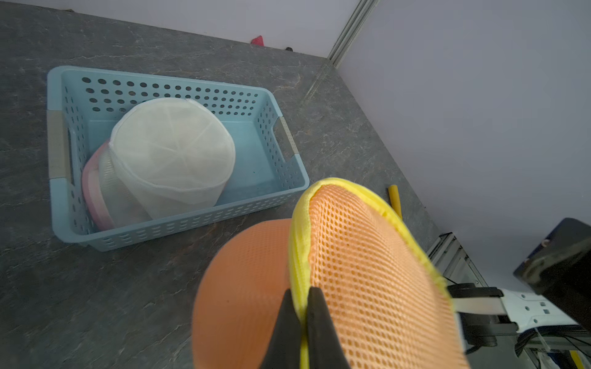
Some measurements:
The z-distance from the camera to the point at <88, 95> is 28.1 centimeters.
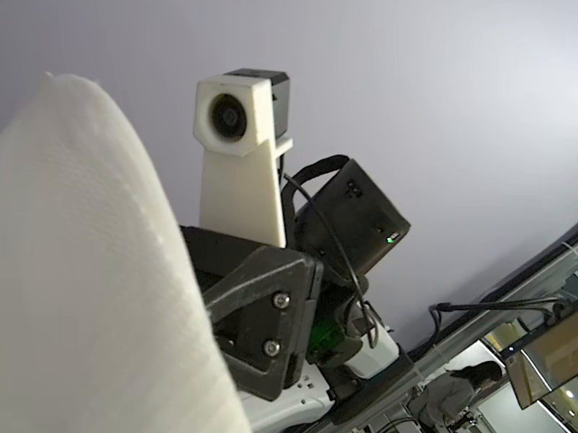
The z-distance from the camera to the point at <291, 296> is 19.6 centimeters.
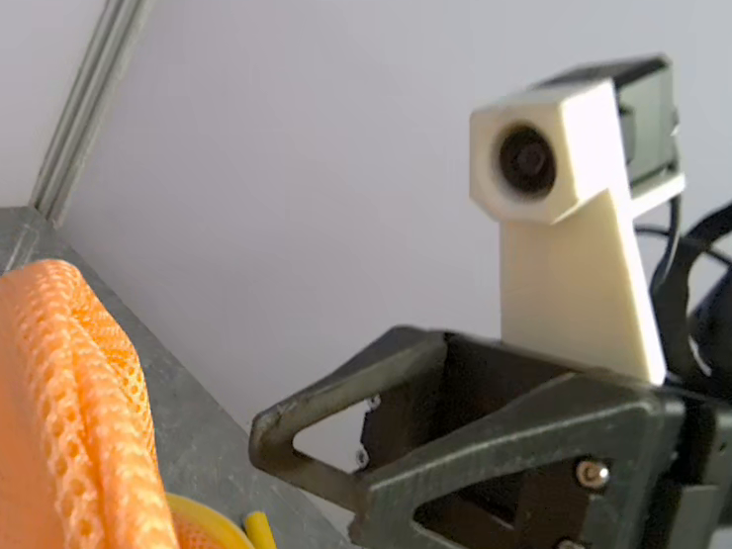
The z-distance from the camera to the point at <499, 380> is 21.0 centimeters.
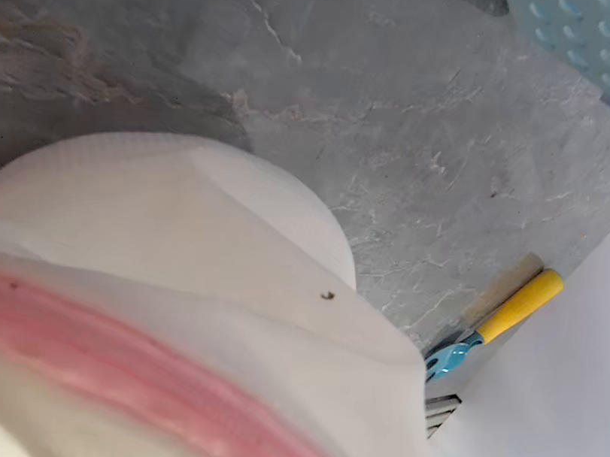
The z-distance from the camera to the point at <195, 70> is 14.9 centimeters.
